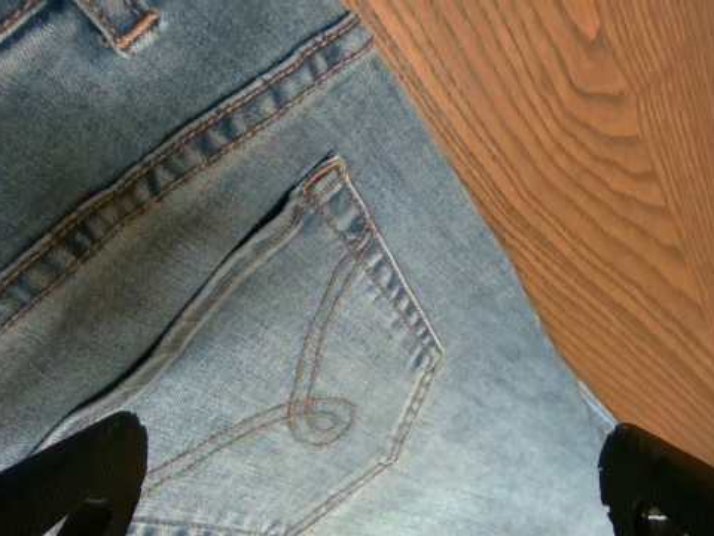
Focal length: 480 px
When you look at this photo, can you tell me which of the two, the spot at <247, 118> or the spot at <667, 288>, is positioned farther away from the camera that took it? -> spot at <667, 288>
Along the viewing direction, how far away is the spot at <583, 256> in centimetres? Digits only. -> 25.9
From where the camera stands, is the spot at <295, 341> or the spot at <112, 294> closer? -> spot at <112, 294>
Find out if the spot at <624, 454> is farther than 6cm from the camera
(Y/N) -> Y
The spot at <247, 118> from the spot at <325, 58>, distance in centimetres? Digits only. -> 3.1
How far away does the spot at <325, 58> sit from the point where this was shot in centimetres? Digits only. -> 15.4
